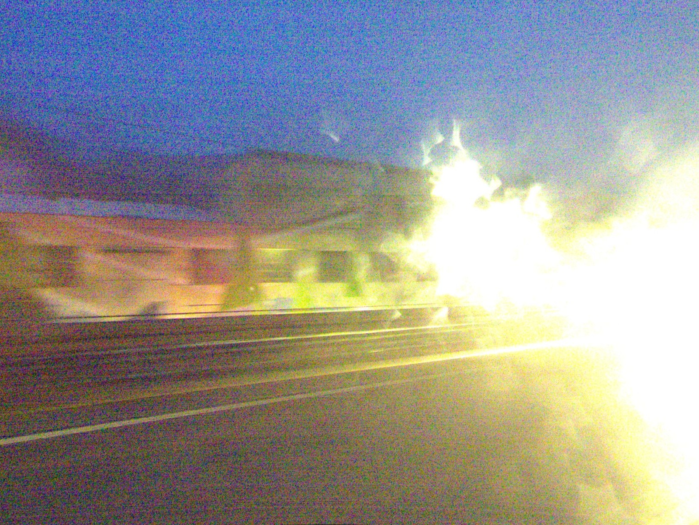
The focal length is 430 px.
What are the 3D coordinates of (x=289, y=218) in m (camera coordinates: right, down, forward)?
(-4.82, -3.40, 34.32)

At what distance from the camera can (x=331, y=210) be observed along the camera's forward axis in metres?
36.0

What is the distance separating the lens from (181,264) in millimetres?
30292

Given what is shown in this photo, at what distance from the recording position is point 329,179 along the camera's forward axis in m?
35.8

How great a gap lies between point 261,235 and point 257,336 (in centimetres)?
2795

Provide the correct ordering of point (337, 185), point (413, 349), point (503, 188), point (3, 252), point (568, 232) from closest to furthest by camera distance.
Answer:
1. point (413, 349)
2. point (3, 252)
3. point (337, 185)
4. point (503, 188)
5. point (568, 232)

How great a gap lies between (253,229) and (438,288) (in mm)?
19108

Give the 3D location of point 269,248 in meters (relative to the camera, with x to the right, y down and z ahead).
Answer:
(-6.28, -1.07, 33.45)

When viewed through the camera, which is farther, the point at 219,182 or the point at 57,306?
the point at 219,182

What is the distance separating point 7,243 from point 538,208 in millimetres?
55178

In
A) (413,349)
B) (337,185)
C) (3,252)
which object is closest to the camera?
(413,349)

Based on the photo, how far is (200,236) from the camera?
101 feet

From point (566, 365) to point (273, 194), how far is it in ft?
95.2

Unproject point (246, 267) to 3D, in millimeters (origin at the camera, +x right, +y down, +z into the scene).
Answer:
(-7933, 335, 32600)

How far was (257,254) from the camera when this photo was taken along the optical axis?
33.2 metres

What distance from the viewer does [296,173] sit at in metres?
34.5

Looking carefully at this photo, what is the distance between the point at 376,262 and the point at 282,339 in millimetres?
32695

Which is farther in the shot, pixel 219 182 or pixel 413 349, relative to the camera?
pixel 219 182

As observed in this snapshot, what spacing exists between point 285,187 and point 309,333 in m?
28.7

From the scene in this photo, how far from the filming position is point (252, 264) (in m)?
32.9

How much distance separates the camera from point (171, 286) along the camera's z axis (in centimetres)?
3001

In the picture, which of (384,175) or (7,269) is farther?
(384,175)

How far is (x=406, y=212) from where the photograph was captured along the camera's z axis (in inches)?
1567
